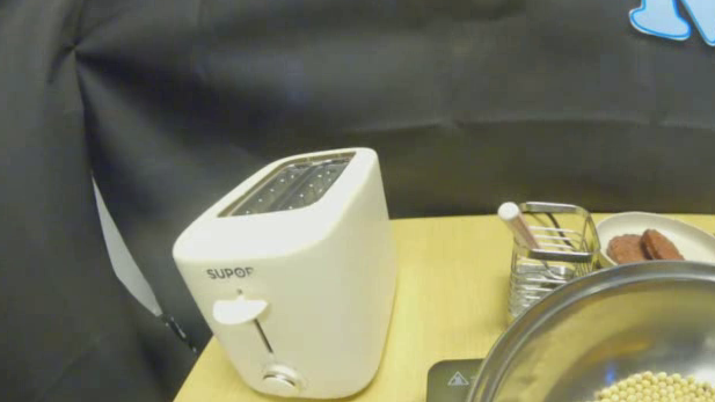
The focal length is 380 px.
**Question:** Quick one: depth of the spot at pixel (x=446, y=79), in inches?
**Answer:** Roughly 19.5 inches.

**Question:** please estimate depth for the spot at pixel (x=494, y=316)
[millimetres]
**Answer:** I'd estimate 363 millimetres.

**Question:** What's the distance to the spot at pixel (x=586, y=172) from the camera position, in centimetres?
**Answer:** It's about 51.2 centimetres away.

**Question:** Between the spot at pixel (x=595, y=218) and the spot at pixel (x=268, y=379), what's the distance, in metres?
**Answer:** It comes to 0.554 metres.

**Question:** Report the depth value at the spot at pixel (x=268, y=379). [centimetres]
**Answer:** It's roughly 27.2 centimetres from the lens.

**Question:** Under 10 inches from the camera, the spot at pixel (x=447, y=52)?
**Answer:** No

